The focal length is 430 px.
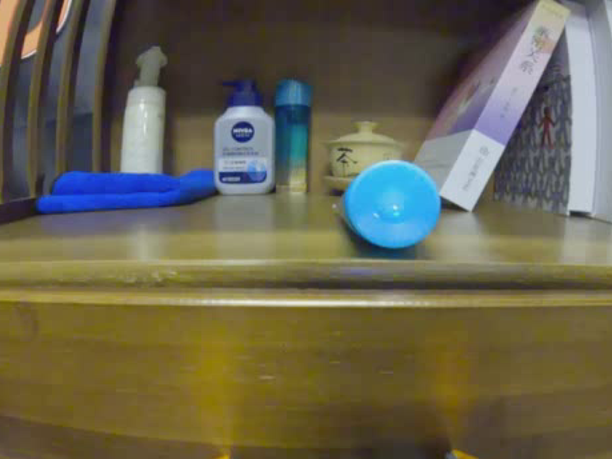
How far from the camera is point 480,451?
0.398 ft

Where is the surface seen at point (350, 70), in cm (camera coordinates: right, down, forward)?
(4.6, -21.4, 46.4)

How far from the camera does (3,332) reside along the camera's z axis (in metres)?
0.119

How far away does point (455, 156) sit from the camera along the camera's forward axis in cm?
31.5

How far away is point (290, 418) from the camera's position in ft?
0.397

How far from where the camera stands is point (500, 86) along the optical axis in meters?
0.294

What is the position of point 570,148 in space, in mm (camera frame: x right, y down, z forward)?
(222, -90, 314)

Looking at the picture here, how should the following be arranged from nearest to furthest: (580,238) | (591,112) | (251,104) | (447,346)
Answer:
(447,346) < (580,238) < (591,112) < (251,104)

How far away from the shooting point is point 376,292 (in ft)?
0.399

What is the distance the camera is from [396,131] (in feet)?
1.560

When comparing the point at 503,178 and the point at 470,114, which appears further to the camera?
the point at 503,178

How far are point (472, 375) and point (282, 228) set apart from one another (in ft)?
0.368

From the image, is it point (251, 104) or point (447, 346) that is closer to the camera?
point (447, 346)

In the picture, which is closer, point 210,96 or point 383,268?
point 383,268

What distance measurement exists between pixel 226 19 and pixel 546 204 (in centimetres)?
42.4

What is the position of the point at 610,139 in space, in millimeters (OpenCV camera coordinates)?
(255, -102, 294)

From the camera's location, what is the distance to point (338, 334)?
0.382 ft

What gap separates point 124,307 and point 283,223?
0.114m

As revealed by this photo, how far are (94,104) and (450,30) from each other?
42.9cm

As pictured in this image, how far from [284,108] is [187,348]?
37.4cm

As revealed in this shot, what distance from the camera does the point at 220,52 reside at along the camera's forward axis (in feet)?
1.506

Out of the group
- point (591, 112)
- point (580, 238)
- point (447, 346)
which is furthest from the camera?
point (591, 112)

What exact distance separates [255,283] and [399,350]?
1.87 inches
